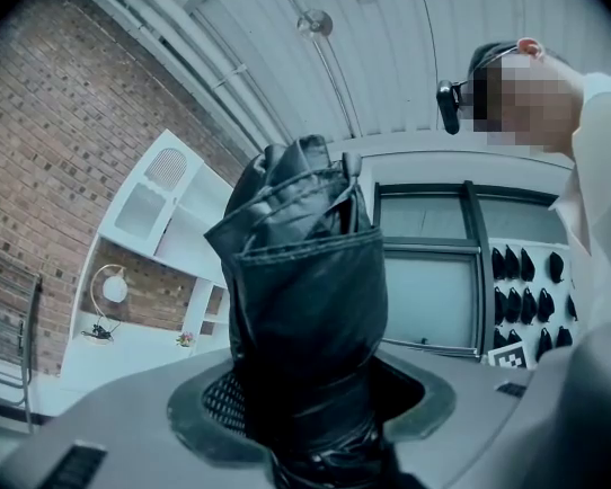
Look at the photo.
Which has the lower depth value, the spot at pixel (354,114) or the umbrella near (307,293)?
The umbrella near (307,293), I think.
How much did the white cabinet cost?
Can't tell from the photo.
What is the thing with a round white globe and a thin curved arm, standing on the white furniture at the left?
It looks like a table lamp.
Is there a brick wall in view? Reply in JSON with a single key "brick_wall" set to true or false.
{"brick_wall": true}
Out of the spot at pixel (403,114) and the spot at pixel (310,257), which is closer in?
Should be the spot at pixel (310,257).
